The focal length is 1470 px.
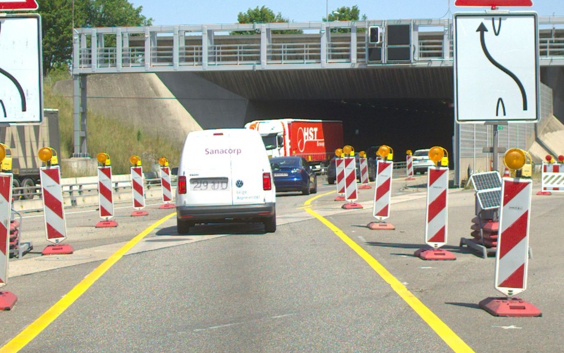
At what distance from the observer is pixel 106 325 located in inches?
508

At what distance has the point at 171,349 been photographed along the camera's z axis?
11359 mm

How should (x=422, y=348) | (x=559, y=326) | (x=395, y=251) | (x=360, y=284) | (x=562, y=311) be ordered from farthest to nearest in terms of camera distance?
(x=395, y=251) → (x=360, y=284) → (x=562, y=311) → (x=559, y=326) → (x=422, y=348)

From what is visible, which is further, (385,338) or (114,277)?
(114,277)

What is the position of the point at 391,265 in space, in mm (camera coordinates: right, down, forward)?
(1447, 1167, 19480)

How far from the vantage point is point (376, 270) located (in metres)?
18.6

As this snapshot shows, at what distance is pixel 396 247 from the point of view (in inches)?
902

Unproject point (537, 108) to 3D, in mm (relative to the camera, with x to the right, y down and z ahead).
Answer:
(3719, -985, 21480)

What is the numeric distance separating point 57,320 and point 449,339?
3540 millimetres

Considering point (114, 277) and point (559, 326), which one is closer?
point (559, 326)

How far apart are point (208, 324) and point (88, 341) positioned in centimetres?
149

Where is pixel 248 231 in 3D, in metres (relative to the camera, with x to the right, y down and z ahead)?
(-0.60, 0.98, 26.45)

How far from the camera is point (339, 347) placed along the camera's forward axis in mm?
11643

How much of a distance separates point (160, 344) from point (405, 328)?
2.37 m

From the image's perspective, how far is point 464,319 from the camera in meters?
13.6

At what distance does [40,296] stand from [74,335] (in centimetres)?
306

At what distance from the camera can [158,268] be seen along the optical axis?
1884 centimetres

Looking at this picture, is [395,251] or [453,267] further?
[395,251]

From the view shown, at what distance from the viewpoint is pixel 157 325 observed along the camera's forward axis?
514 inches

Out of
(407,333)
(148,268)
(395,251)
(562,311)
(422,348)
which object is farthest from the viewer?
(395,251)

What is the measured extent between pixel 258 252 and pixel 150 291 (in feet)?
18.7

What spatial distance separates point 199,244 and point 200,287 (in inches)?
268

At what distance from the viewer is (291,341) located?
12.0m
